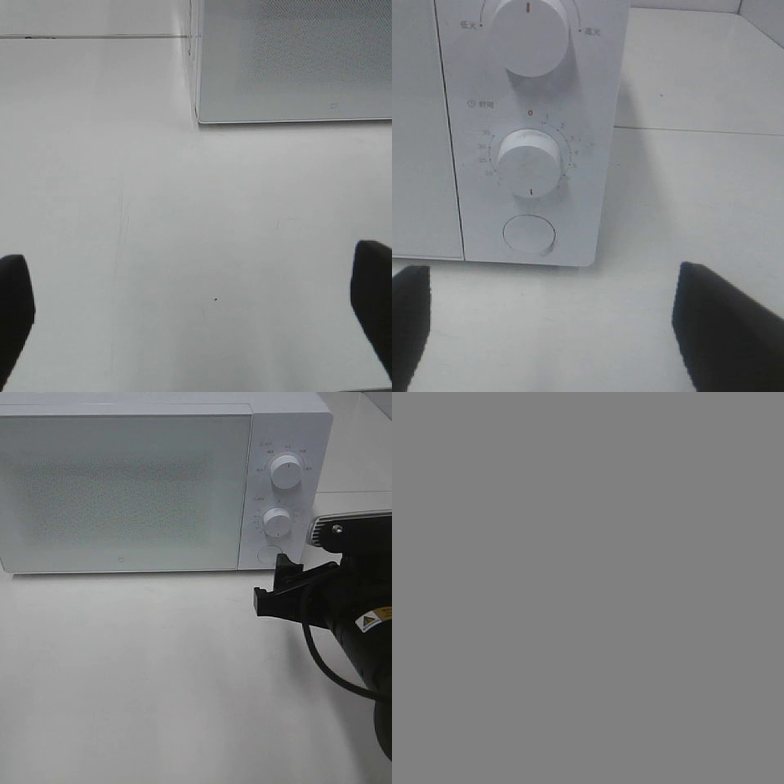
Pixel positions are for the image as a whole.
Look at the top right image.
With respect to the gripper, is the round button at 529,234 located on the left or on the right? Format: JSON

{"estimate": "left"}

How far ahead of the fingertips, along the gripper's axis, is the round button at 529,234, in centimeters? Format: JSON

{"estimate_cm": 14.8}

